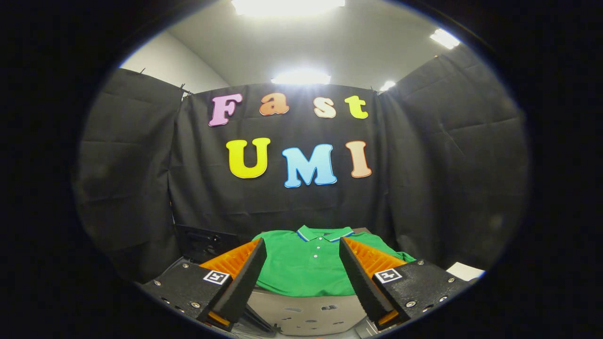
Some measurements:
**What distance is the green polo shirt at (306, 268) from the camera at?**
Roughly 27.7 centimeters.

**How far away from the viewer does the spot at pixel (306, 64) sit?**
Maybe 196.0 centimeters.

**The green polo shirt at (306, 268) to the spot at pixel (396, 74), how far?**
roughly 343.4 centimeters

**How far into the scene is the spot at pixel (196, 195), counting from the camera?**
Its depth is about 87.3 centimeters.

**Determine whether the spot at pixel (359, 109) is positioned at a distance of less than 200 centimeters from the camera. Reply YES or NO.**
YES.

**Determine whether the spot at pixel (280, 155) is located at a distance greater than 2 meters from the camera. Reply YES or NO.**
NO.

